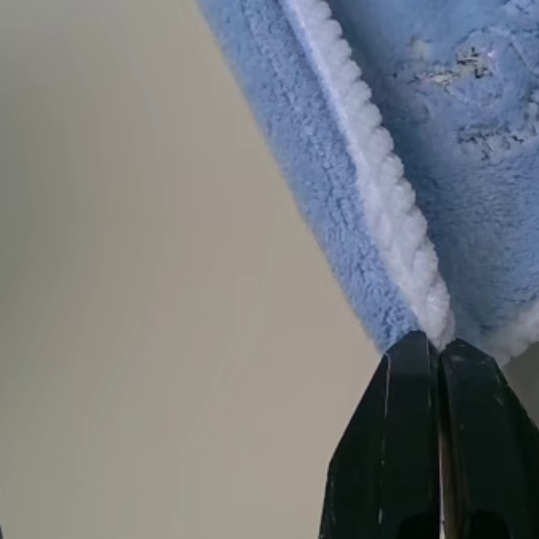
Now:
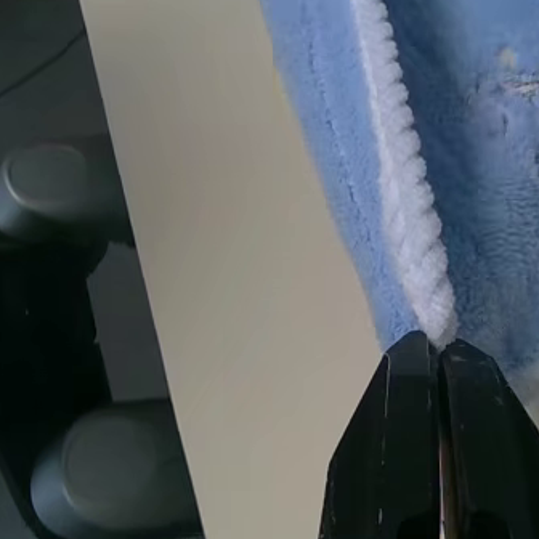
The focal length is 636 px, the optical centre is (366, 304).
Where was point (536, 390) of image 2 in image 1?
hidden
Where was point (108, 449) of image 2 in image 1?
out of view
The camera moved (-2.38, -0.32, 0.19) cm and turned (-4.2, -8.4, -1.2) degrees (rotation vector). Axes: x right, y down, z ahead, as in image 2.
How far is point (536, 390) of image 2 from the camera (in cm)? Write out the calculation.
Match in image 1: hidden, so can't triangulate
Estimated depth ≈ 14.4 cm
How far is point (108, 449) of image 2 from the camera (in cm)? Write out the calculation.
Match in image 1: out of view, so can't triangulate
Estimated depth ≈ 39.7 cm
